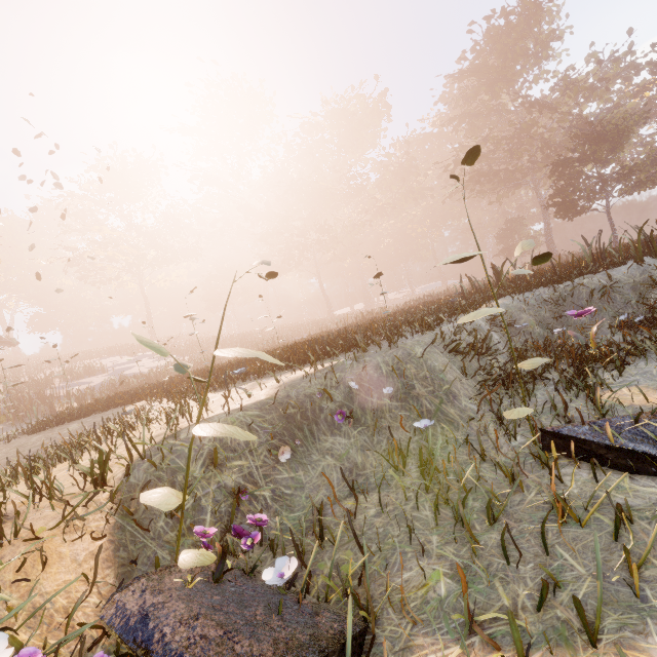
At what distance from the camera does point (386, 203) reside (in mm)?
48406

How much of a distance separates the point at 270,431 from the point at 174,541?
51.1 inches

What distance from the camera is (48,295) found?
66125 mm

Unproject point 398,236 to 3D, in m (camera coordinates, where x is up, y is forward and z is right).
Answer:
(19.21, 68.69, 14.70)

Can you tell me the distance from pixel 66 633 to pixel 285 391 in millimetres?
2829

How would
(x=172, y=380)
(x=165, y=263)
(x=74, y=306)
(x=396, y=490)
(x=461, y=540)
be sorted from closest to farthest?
(x=461, y=540)
(x=396, y=490)
(x=172, y=380)
(x=165, y=263)
(x=74, y=306)

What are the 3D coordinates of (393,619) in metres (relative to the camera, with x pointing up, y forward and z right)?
(-1.60, 1.81, 0.36)

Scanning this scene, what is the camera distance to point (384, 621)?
1.81 m

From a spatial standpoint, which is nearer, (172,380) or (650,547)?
(650,547)

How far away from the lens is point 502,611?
168cm

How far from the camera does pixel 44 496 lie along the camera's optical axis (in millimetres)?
3023

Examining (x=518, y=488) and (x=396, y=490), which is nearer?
(x=518, y=488)

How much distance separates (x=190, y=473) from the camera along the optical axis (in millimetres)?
3090

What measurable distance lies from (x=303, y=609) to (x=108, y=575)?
1.58 meters

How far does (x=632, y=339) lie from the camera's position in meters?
4.64

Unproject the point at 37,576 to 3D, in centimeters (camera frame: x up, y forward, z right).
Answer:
(-161, 213, -189)

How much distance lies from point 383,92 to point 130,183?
39.3 m

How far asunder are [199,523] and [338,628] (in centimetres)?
171

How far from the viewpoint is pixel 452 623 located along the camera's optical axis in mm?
1692

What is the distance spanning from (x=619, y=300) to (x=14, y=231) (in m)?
88.8

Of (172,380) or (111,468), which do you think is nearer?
(111,468)

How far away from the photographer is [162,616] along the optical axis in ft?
4.99

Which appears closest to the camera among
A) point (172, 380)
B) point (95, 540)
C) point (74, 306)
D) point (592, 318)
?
point (95, 540)
